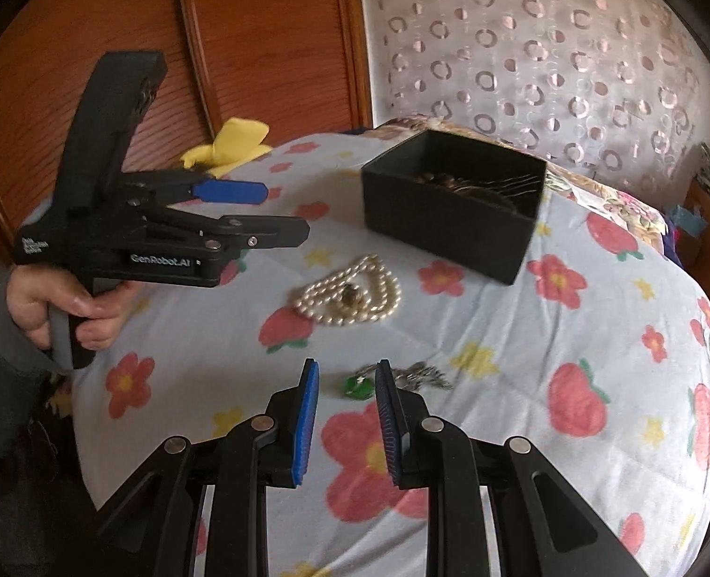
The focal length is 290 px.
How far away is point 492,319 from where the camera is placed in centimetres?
16.7

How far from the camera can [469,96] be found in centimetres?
155.0

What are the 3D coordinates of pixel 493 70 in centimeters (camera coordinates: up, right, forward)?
(141.7, 90.3, 131.4)

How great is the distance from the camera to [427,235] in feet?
0.667

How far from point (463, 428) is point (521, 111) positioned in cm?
205.5

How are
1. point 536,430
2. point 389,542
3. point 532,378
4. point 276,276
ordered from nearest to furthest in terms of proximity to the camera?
1. point 389,542
2. point 536,430
3. point 532,378
4. point 276,276

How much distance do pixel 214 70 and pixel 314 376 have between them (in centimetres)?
93.5

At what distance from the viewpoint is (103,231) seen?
8.6 cm

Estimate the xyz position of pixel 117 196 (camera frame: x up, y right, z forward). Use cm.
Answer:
(5.1, -12.7, 11.0)

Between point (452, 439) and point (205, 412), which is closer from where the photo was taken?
point (452, 439)

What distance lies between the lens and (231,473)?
55mm

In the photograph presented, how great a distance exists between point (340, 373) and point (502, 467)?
10.4cm

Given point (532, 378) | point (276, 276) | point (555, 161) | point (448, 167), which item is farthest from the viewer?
point (555, 161)

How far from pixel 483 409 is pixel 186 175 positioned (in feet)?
0.801

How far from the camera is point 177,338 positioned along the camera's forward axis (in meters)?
0.178

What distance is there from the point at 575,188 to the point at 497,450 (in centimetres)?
118.7

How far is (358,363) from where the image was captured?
156 mm

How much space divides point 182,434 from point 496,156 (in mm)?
334

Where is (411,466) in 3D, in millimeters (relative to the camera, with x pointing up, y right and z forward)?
(-48, 15, 66)

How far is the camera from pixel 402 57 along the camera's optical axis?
5.227 feet

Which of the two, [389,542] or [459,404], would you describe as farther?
[459,404]

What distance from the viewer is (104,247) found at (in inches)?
3.32

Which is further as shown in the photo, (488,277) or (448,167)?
(448,167)
